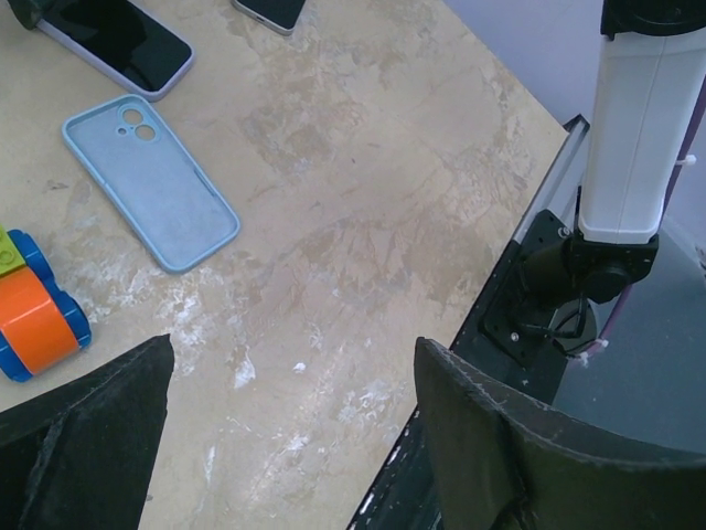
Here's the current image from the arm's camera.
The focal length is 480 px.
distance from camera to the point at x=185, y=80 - 42.8 cm.
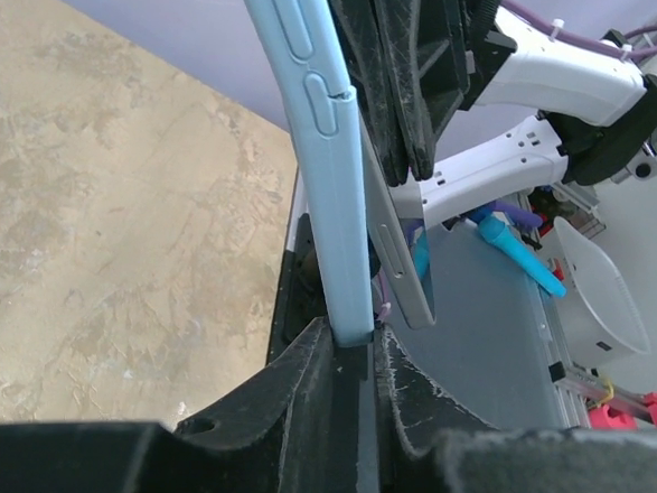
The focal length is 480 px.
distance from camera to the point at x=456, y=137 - 77.9 cm.
